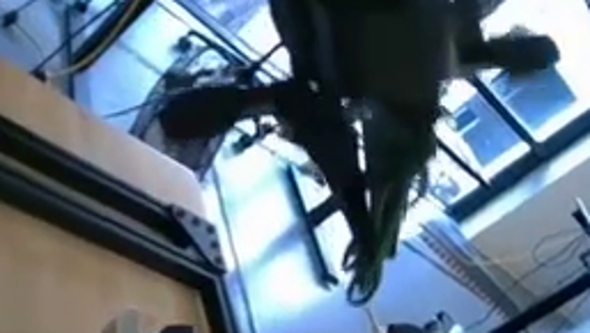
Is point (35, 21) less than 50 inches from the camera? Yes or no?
No.
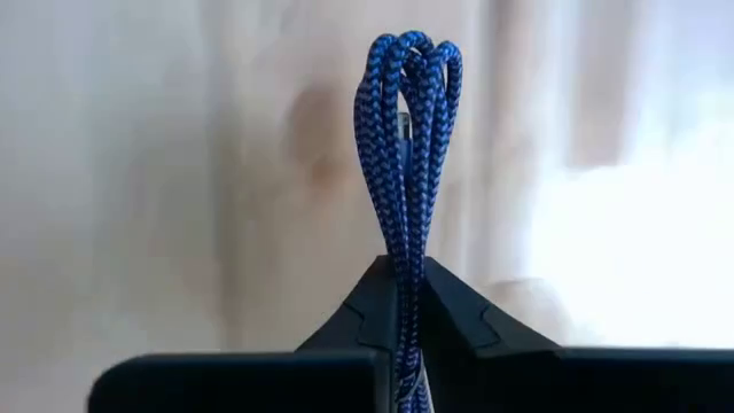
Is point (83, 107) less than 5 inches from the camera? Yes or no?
Yes.
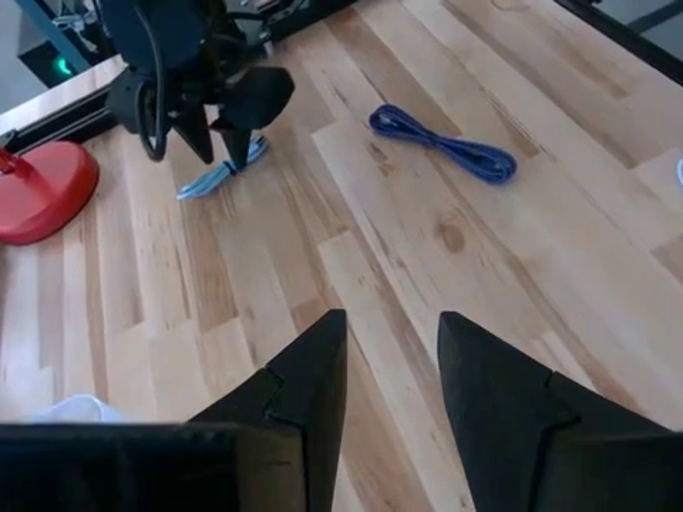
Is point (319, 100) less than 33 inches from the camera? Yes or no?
Yes.
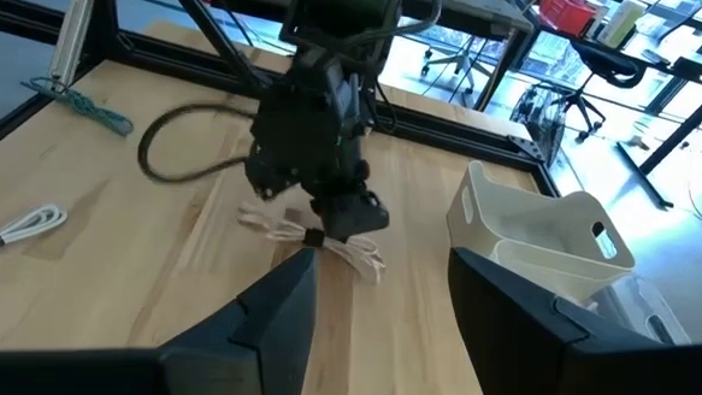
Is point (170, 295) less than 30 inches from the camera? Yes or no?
Yes.
